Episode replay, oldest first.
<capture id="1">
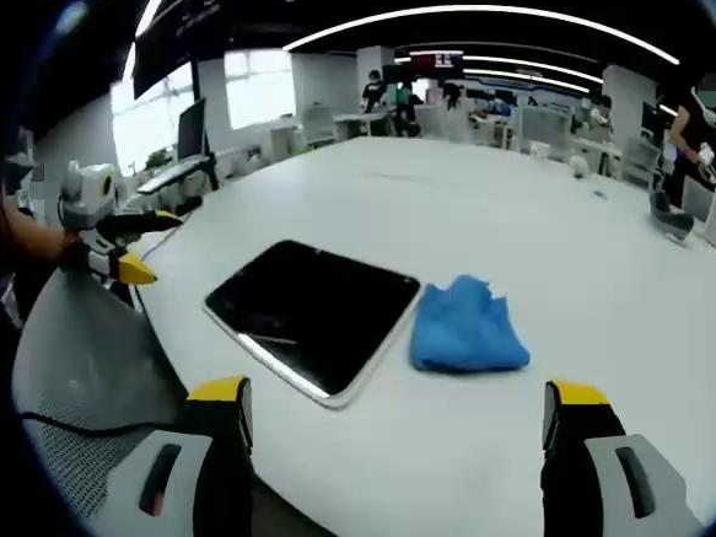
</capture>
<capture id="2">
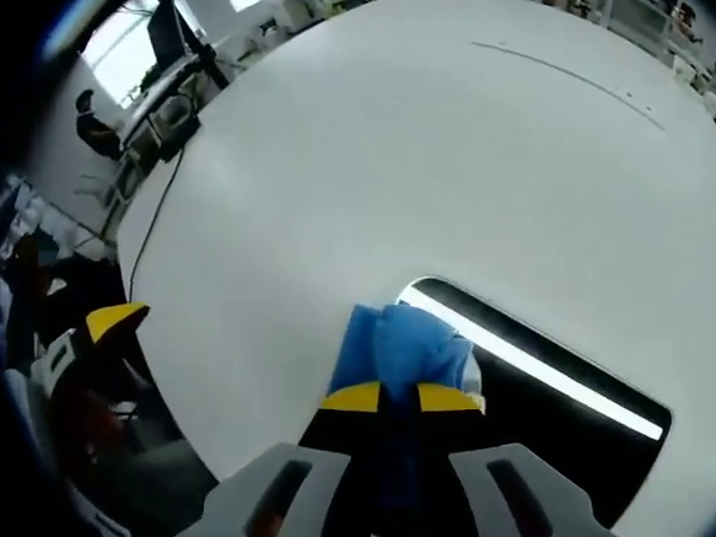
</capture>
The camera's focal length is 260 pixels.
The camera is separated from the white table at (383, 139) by 0.202 m.
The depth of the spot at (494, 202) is 0.154 m.
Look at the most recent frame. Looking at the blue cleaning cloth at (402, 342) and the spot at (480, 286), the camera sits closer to the blue cleaning cloth at (402, 342).
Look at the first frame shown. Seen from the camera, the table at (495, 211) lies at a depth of 0.407 m.
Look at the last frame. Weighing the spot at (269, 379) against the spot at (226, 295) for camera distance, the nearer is the spot at (269, 379).
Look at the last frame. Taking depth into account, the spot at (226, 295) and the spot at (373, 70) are 0.306 m apart.
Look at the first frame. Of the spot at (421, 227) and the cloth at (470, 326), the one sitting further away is the spot at (421, 227).
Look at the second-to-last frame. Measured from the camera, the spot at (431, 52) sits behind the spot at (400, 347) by 1.954 m.
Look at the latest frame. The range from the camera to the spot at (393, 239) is 0.167 m.
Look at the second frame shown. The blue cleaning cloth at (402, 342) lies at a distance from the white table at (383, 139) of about 0.171 m.
